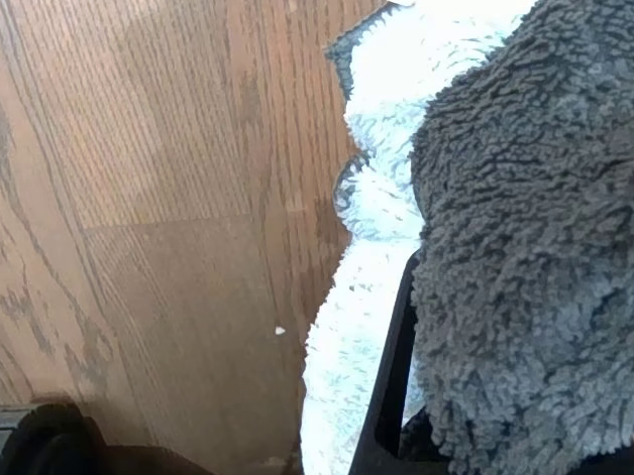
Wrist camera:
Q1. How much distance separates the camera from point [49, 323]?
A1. 0.540 m

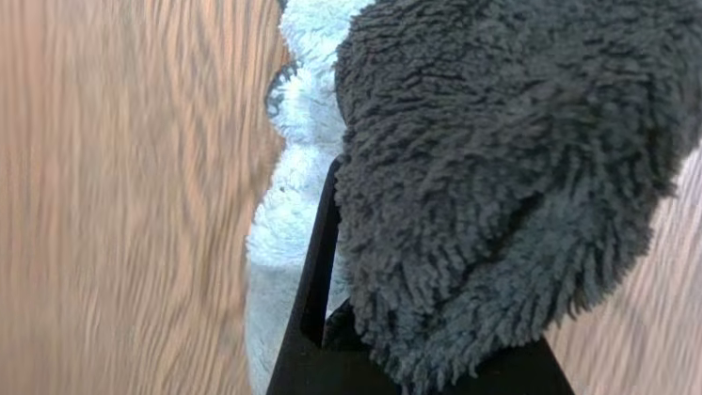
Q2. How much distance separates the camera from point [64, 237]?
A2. 0.360 m

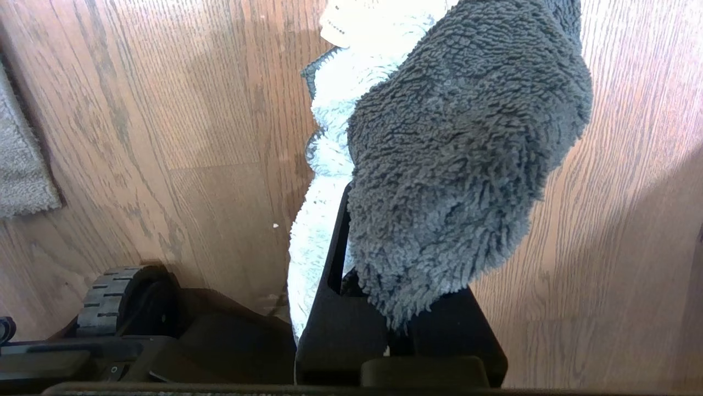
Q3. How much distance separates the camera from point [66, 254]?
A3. 0.527 m

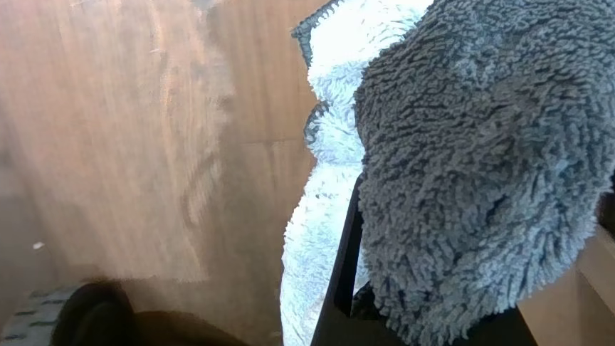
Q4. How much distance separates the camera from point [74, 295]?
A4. 0.482 m

